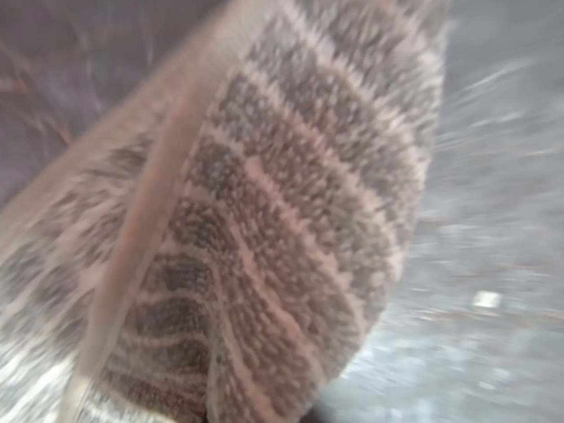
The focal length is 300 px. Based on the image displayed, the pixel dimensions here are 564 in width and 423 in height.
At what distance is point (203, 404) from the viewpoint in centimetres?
9.2

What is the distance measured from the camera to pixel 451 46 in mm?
101

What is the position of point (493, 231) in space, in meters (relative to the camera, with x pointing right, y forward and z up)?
(0.076, 0.125, -0.008)

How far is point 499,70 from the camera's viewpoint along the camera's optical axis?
10.8 centimetres

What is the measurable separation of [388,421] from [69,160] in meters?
0.162

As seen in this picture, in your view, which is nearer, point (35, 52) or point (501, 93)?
point (35, 52)

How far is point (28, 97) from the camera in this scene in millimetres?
75

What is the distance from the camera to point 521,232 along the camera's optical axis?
0.128 meters

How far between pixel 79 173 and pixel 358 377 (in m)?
0.128

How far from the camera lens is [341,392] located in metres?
0.130

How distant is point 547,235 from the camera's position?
0.131 meters

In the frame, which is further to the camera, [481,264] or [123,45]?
[481,264]

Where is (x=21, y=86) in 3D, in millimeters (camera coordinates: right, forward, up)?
(-71, 74, 32)

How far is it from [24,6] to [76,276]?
0.070 meters

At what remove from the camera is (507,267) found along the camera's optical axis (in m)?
0.131

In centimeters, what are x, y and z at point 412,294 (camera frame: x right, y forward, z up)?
(4.9, 12.4, -3.0)

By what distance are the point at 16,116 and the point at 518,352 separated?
0.676ft

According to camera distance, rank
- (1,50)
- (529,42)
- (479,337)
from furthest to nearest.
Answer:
(479,337) → (529,42) → (1,50)

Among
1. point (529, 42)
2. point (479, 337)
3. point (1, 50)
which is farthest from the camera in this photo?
point (479, 337)

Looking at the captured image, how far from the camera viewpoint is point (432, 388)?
0.141m

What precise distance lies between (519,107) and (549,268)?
0.064 metres

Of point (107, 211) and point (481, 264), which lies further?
point (481, 264)

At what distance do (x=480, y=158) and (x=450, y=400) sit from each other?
102 mm
